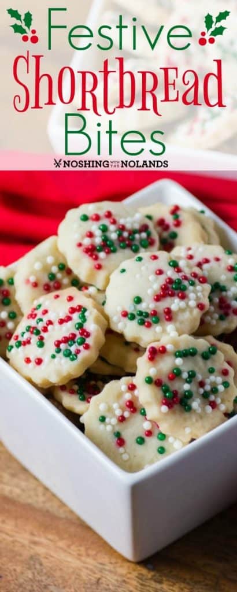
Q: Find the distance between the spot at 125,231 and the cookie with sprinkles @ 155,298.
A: I'd say 44 millimetres.
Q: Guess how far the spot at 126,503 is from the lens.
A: Around 420 millimetres.
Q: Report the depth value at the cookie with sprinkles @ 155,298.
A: Close to 455 millimetres.
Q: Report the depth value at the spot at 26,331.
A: The depth is 464 millimetres.
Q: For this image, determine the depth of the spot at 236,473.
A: 451 millimetres from the camera.
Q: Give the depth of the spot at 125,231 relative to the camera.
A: The spot at 125,231 sits about 489 millimetres away.
